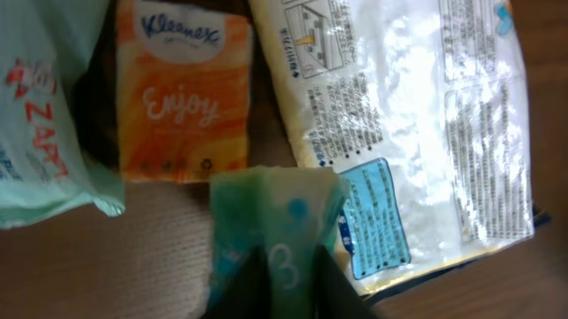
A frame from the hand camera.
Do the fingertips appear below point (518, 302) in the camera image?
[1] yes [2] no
2

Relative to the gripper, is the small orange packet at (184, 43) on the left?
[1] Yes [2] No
1

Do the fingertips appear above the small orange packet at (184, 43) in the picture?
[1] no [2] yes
1

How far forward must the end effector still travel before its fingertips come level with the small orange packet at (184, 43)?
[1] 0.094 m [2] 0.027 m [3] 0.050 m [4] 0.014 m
3

